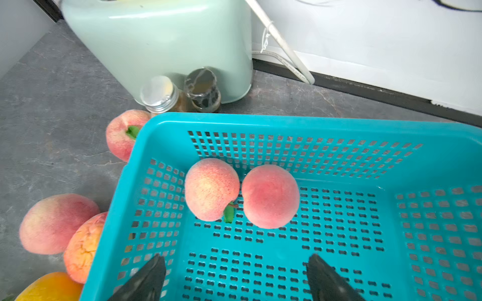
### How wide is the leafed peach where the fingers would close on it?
63 mm

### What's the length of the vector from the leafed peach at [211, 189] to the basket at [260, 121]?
90 mm

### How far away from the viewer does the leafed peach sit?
193 mm

